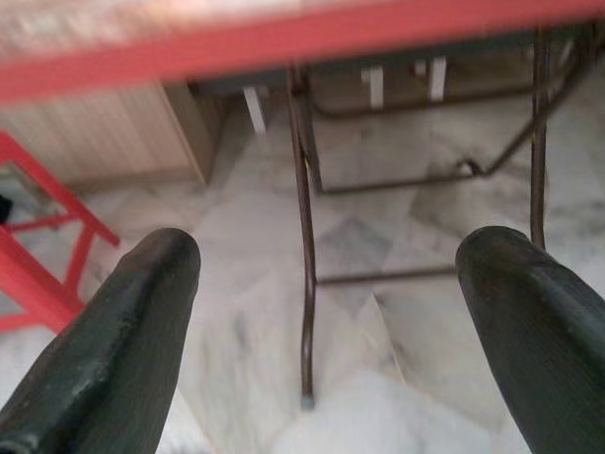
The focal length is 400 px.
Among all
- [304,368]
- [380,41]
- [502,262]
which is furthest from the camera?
[304,368]

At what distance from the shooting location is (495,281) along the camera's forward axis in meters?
0.09

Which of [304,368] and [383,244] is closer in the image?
[304,368]

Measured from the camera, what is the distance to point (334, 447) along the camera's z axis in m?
0.68

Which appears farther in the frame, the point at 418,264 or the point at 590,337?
the point at 418,264

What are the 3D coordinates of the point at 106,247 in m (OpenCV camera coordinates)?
(-0.529, 0.055, 1.076)

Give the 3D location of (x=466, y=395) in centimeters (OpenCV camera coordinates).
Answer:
(29.0, 29.8, 70.5)

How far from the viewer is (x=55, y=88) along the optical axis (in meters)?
0.18

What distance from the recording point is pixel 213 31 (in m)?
0.16

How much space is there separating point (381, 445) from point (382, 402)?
7.2 cm

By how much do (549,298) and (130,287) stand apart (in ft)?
0.24

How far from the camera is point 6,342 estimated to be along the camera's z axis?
3.068 ft

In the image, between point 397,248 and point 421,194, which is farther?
point 421,194

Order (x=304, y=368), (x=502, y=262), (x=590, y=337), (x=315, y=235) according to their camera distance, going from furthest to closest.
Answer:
(x=315, y=235) → (x=304, y=368) → (x=502, y=262) → (x=590, y=337)

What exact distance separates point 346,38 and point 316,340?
0.73m

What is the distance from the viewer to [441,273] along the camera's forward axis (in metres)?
0.70

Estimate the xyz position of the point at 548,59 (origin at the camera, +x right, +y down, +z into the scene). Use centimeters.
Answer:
(37.8, -25.8, 61.5)

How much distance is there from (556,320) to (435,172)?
42.28 inches

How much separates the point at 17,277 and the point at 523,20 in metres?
0.86

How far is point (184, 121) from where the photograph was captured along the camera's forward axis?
1.05 meters

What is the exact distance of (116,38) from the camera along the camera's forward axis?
16.5 centimetres

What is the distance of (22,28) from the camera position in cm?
16.8

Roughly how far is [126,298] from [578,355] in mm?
74
